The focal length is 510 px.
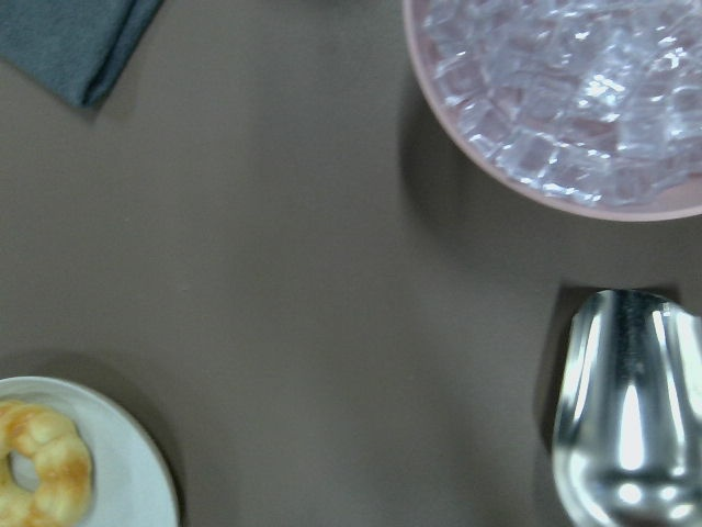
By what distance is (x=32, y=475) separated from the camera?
0.38m

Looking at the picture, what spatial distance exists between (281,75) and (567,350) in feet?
0.83

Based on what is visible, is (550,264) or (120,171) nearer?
(550,264)

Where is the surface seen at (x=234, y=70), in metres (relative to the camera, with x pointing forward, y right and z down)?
(0.335, -0.078, -0.126)

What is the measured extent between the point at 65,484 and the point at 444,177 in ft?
1.08

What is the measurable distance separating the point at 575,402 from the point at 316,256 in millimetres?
180

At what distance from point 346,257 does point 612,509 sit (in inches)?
8.37

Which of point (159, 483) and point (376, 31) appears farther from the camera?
point (159, 483)

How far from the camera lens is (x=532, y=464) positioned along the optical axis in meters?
0.33

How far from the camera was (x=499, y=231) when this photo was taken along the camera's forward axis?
1.042 feet

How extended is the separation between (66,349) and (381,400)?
0.766ft

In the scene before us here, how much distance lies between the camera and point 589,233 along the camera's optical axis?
309mm

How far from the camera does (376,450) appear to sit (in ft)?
1.12

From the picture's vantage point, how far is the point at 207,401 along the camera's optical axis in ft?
1.18

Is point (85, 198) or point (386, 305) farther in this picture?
point (85, 198)

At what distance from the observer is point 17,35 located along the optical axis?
35.0cm

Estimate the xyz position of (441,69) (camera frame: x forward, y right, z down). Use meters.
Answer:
(0.256, 0.045, -0.097)

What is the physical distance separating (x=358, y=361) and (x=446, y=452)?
0.08 meters

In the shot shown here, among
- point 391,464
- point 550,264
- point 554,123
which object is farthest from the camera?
point 391,464

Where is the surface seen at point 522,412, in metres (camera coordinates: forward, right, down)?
(0.325, 0.109, 0.096)

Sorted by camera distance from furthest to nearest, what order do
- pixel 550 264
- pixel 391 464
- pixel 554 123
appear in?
1. pixel 391 464
2. pixel 550 264
3. pixel 554 123

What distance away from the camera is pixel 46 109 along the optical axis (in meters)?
0.36

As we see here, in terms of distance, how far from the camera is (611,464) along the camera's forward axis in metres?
0.29
